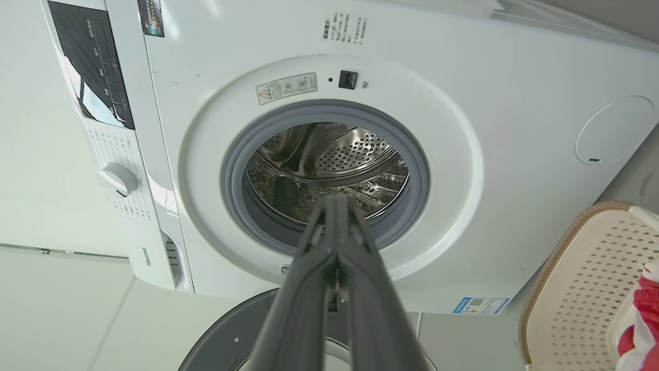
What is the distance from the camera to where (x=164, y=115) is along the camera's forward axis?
0.433 meters

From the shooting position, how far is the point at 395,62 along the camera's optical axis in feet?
1.271

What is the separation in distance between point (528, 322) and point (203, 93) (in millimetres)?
593

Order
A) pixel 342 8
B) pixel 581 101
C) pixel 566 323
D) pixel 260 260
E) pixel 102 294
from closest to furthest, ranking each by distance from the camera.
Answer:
1. pixel 342 8
2. pixel 581 101
3. pixel 566 323
4. pixel 260 260
5. pixel 102 294

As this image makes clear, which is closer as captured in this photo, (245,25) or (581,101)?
(245,25)

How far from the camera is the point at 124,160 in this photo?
1.607ft

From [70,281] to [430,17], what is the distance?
2.242 m

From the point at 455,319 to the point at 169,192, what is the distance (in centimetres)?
92.7

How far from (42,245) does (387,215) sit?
2294mm

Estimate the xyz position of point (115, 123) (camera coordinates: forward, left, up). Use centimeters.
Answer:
(44.8, 29.8, 8.5)

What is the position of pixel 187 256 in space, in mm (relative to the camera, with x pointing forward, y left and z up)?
(620, 273, -136)

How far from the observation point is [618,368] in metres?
0.423

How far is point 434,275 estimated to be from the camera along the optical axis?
0.654 metres

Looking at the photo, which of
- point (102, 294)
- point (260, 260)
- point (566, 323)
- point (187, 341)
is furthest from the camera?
point (102, 294)

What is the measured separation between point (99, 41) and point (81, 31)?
0.84 inches

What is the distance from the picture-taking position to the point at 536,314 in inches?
19.96

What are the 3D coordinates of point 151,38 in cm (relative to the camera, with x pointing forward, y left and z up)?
(37.0, 20.5, 16.9)

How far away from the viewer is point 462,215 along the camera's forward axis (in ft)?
1.850

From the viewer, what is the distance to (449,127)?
1.517 ft

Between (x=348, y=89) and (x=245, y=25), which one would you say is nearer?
(x=245, y=25)

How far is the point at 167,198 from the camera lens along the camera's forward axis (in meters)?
0.530

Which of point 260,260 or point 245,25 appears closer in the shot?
point 245,25

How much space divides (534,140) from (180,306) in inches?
68.25
